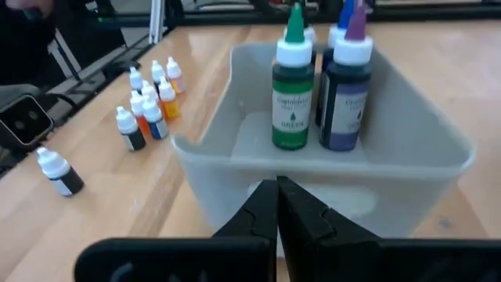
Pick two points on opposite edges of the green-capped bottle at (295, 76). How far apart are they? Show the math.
Actual size ≈ 3.2 cm
Endpoints: (272, 76), (313, 76)
Size in pixels = 313 − 272 = 41 px
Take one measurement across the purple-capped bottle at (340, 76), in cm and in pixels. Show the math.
Actual size ≈ 3.3 cm
Endpoints: (325, 74), (368, 80)
Size in pixels = √((368 − 325)² + (80 − 74)²) = 43 px
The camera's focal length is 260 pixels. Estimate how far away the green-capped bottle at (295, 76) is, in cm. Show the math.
Depth = focal length × actual size / size in pixels = 260 × 3.2 / 41 = 20.3 cm
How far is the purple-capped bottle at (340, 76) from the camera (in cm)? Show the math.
Depth = focal length × actual size / size in pixels = 260 × 3.3 / 43 = 20.0 cm
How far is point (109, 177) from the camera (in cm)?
24.2
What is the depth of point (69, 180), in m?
0.220
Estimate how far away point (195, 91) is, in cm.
35.8
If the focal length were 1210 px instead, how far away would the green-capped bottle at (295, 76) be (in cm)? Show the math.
Depth = focal length × actual size / size in pixels = 1210 × 3.2 / 41 = 94.4 cm
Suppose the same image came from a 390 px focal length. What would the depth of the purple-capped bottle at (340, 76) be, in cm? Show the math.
Depth = focal length × actual size / size in pixels = 390 × 3.3 / 43 = 29.9 cm
